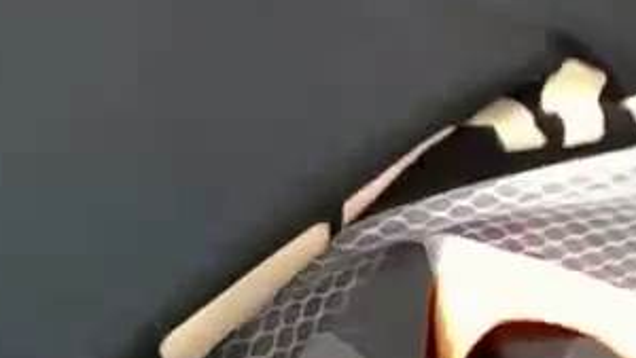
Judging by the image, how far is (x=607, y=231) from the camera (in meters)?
0.123

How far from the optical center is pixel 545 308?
0.079 metres

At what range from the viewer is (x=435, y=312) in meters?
0.082

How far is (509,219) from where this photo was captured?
121 mm
